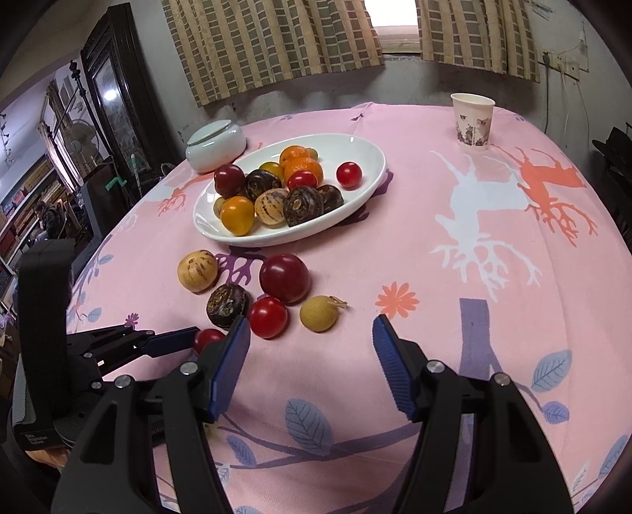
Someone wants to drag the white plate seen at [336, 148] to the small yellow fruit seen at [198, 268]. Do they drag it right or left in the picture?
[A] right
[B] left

B

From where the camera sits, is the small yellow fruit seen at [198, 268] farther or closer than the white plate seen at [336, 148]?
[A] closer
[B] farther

A

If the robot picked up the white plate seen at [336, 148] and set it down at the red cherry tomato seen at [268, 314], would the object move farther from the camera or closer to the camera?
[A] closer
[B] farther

A

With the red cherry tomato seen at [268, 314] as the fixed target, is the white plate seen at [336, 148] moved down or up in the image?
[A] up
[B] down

B

